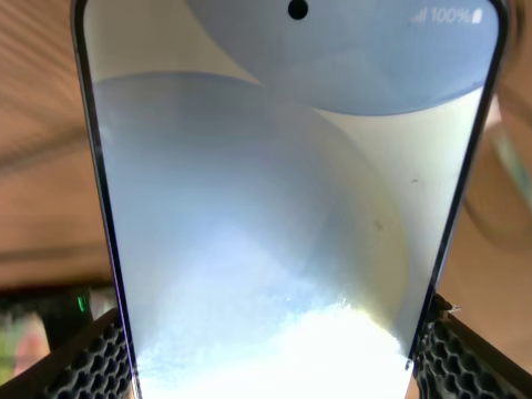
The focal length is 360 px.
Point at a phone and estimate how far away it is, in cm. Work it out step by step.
Pixel: (280, 222)
Endpoints: (101, 199), (460, 199)
Apparent size = 460 - 101 = 359 px
Real size: about 7.5 cm
Distance from the camera = focal length * real size / apparent size = 360 * 7.5 / 359 = 7.5 cm
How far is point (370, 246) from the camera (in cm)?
7.9
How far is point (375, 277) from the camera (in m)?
0.083
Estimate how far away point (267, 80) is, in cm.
6.5
